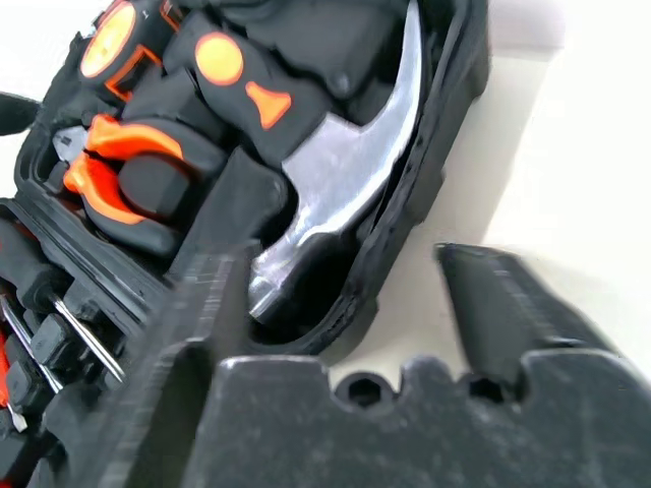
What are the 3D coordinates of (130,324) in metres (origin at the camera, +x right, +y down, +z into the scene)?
(-0.064, 0.028, 0.136)

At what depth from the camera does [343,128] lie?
12.0 cm

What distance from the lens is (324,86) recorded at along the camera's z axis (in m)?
0.133

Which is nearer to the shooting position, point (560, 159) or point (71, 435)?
point (560, 159)

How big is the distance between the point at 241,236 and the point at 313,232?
0.027 metres

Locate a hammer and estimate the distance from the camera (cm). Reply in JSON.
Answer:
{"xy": [337, 174], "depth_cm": 11.6}

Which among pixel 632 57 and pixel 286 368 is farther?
pixel 632 57

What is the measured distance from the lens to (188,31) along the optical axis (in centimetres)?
17.8

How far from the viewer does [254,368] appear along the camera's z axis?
0.061 metres

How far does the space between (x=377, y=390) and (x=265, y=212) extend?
77 mm

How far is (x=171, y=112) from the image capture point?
165 mm

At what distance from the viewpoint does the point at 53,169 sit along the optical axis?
211mm

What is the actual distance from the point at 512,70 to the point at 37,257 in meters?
0.204

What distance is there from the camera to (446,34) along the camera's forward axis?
0.366 feet

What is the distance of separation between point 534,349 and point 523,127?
76 millimetres

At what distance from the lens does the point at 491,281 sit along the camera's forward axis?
0.086 metres

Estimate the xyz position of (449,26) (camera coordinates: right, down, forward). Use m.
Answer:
(0.036, -0.059, 0.110)

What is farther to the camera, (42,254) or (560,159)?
(42,254)
